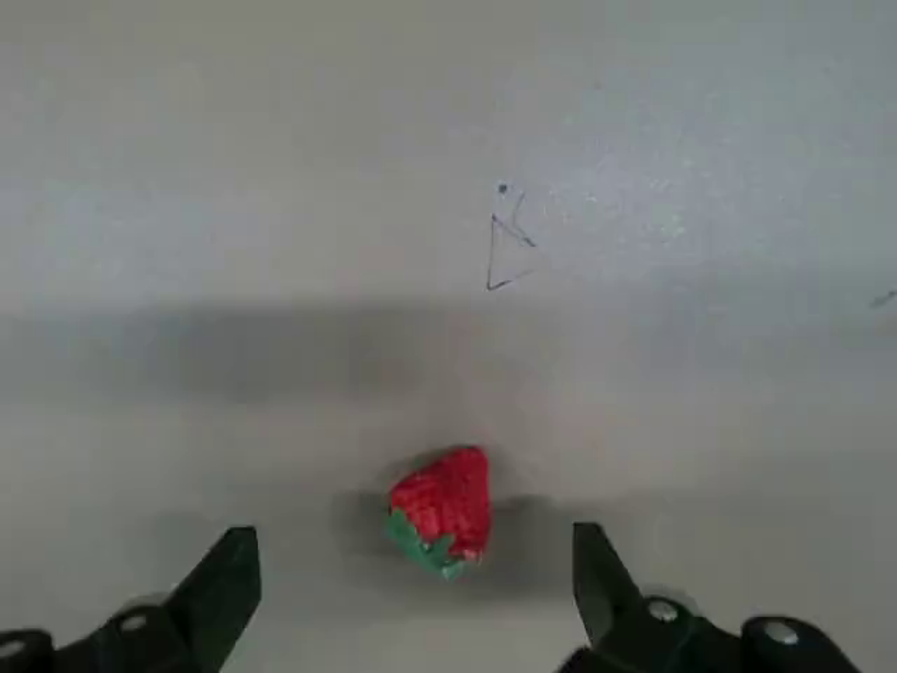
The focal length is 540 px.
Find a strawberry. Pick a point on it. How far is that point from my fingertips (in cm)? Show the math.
Where the fingertips would meet: pixel (420, 529), depth ≈ 15.6 cm
Strawberry: pixel (442, 512), depth ≈ 15.2 cm
Ahead = object depth - fingertip depth = 15.2 - 15.6 = -0.4 cm
Right of the fingertips ≈ 0.6 cm
Down from the fingertips ≈ -0.6 cm
Total distance = √(ahead² + right² + down²) = √((-0.4)² + 0.6² + (-0.6)²) = 0.9 cm
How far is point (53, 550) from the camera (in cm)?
18.0
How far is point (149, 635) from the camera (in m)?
0.093
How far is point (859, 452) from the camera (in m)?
0.168
